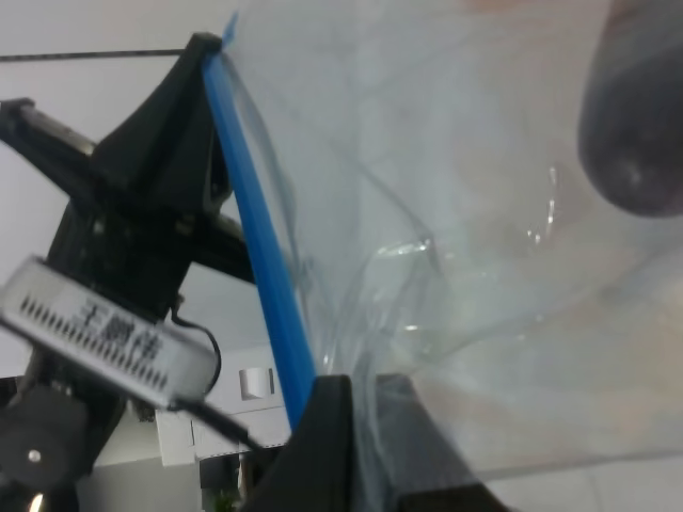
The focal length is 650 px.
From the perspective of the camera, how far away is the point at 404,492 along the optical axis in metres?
0.08

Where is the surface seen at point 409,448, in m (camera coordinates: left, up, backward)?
(-0.009, -0.027, -0.090)

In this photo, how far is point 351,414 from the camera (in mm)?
101

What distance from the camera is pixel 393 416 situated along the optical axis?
0.324 ft

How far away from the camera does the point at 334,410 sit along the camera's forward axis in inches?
3.99

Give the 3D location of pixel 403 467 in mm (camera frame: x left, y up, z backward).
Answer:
(-8, -28, -86)

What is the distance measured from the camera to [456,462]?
0.09 meters

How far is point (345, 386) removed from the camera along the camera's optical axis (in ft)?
0.36

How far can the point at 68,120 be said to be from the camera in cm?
67.1

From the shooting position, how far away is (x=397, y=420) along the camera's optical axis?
98 mm

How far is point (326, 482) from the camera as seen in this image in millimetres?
83

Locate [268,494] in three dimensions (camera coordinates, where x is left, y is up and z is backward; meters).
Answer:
(0.009, -0.029, -0.081)
